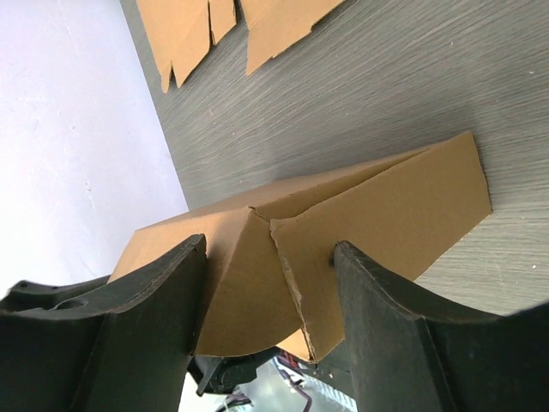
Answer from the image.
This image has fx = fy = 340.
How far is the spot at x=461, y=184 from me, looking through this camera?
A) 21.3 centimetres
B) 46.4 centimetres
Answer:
A)
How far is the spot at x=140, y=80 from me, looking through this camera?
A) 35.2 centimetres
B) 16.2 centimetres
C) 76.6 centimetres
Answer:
C)
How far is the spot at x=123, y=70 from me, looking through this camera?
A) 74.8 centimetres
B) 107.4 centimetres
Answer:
A)
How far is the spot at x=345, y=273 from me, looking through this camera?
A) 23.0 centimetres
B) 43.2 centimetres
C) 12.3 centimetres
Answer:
C)
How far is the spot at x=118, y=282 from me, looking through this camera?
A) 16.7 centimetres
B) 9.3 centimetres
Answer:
B)
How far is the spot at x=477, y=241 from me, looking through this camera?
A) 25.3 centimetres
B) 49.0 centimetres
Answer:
A)
